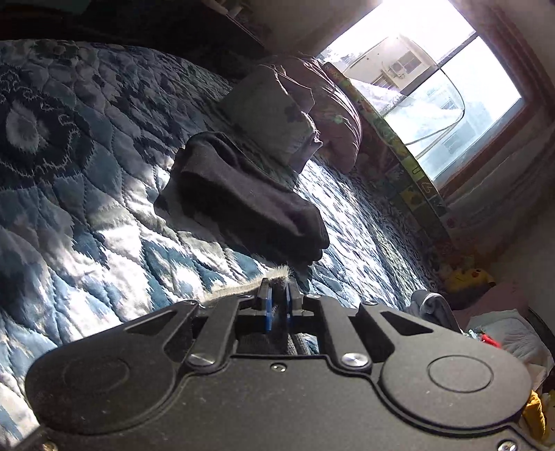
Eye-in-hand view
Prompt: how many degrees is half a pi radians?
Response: Half a pi radians is 90 degrees.

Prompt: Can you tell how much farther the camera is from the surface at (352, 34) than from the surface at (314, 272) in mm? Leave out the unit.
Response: 1045

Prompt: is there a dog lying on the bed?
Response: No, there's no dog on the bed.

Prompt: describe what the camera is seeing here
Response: A tilted view over a black gripper of a bed with a blue and white quilt, a dark folded cloth and pillows on it, and a bright window behind.

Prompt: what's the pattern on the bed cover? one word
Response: Patchwork

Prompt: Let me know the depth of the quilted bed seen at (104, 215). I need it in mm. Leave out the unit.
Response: 170

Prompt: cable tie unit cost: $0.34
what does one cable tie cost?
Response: $0.34 each

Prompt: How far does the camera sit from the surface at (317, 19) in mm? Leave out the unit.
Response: 1430

